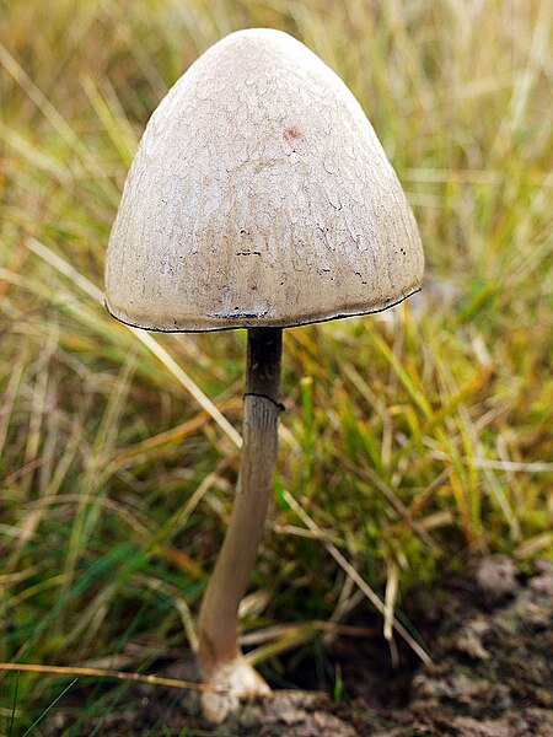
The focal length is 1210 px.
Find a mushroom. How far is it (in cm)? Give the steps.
Position in the image: (258, 254)
Edges: (219, 721), (273, 33)
Apparent size = √((273 − 219)² + (721 − 33)²) = 690 px
True size ≈ 8.5 cm
Depth = focal length × true size ÷ apparent size = 1210 × 8.5 ÷ 690 = 14.9 cm
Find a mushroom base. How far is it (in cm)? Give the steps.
Position in the image: (231, 688)
Edges: (203, 713), (253, 668)
Apparent size = √((253 − 203)² + (713 − 668)²) = 67 px
True size ≈ 1.0 cm
Depth = focal length × true size ÷ apparent size = 1210 × 1.0 ÷ 67 = 18.1 cm
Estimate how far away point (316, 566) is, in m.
0.205
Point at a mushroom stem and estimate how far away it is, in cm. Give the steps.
Position in the image: (242, 531)
Edges: (216, 719), (272, 328)
Apparent size = √((272 − 216)² + (719 − 328)²) = 395 px
True size ≈ 5.8 cm
Depth = focal length × true size ÷ apparent size = 1210 × 5.8 ÷ 395 = 17.8 cm
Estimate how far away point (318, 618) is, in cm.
20.7
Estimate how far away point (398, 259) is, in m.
0.152
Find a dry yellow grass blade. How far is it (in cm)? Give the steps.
Position in the image: (355, 576)
Edges: (283, 491), (429, 662)
Apparent size = √((429 − 283)² + (662 − 491)²) = 225 px
True size ≈ 3.7 cm
Depth = focal length × true size ÷ apparent size = 1210 × 3.7 ÷ 225 = 19.9 cm
